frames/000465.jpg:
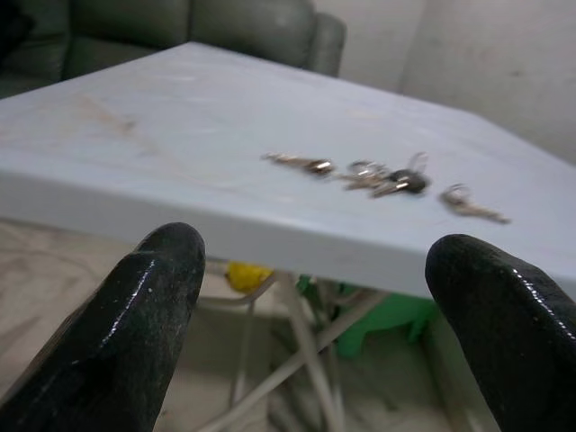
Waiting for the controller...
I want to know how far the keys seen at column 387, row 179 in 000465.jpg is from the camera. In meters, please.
0.38 m

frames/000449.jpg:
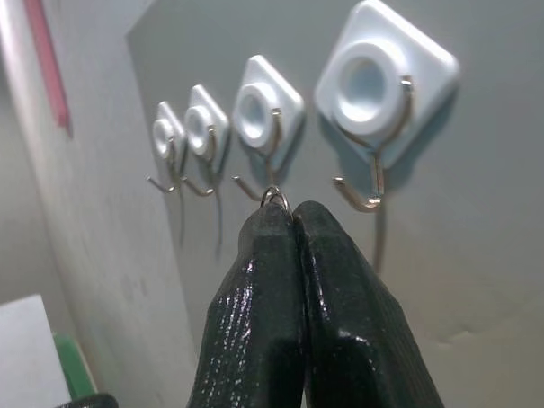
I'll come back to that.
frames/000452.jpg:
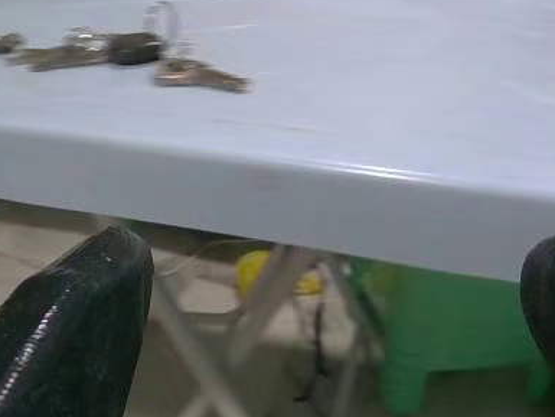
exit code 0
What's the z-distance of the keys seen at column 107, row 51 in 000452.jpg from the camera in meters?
0.36 m

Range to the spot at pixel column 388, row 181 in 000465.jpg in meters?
0.37 m

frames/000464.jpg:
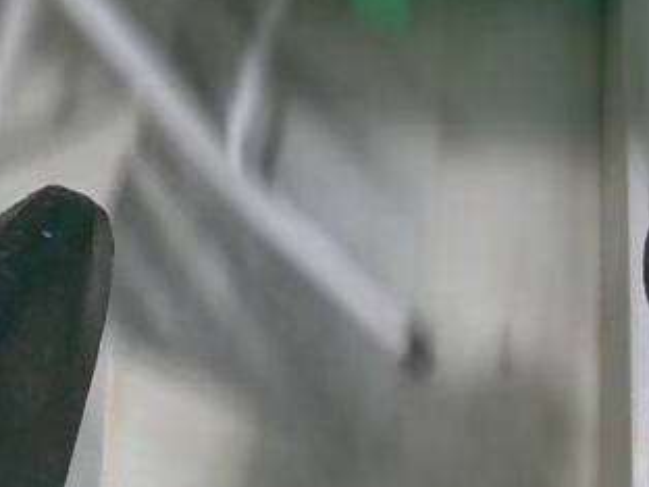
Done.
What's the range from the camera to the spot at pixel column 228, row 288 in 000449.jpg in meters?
0.07 m

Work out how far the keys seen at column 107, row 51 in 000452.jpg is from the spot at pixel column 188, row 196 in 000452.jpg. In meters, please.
0.14 m

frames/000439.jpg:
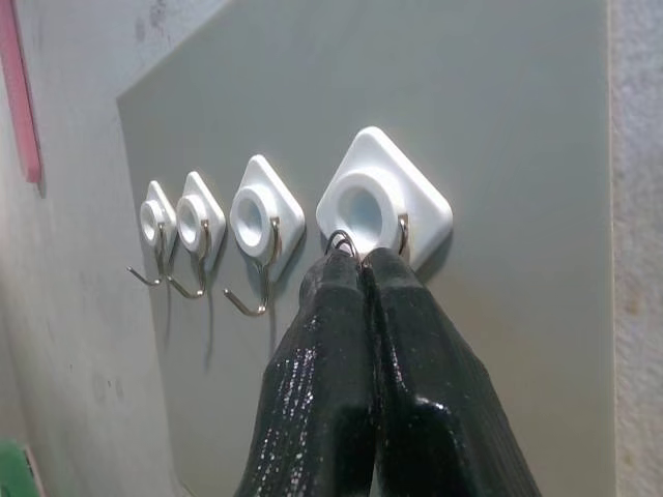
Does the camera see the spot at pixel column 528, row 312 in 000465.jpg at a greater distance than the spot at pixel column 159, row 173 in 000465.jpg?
No

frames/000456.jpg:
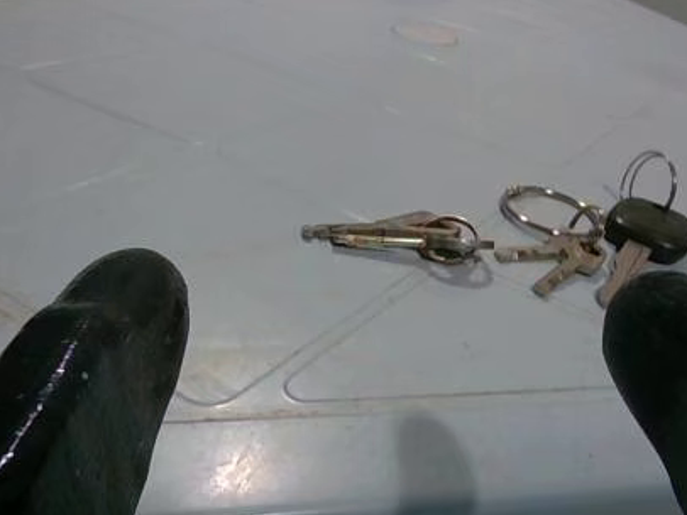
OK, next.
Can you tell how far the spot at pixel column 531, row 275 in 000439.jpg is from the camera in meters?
0.09 m

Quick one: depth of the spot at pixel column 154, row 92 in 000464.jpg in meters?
0.64 m

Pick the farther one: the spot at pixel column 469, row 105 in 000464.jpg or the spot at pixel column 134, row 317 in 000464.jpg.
The spot at pixel column 469, row 105 in 000464.jpg

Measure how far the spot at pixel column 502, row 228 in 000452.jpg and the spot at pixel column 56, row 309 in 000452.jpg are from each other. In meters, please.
0.20 m

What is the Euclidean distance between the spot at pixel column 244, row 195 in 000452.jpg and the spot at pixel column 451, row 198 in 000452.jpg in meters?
0.09 m

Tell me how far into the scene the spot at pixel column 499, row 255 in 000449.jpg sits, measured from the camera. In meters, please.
0.10 m

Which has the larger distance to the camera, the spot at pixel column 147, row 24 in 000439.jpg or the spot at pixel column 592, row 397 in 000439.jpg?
The spot at pixel column 147, row 24 in 000439.jpg

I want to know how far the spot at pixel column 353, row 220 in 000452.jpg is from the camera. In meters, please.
0.25 m

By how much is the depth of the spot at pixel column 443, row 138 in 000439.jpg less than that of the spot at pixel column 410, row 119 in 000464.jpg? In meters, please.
0.80 m

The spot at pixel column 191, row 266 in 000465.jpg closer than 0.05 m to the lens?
No

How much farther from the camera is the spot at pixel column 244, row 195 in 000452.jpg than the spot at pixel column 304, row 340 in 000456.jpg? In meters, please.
0.05 m

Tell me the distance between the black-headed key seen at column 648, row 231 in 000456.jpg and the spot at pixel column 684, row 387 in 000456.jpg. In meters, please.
0.21 m

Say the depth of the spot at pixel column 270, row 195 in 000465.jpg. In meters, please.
0.30 m

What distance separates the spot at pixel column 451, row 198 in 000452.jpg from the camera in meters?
0.23 m

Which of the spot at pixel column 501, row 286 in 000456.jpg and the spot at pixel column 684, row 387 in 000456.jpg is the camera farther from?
The spot at pixel column 501, row 286 in 000456.jpg

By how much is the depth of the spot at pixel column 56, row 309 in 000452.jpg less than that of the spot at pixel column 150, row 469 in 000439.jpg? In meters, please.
0.33 m

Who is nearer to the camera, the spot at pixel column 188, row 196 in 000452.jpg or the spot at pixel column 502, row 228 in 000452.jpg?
The spot at pixel column 502, row 228 in 000452.jpg

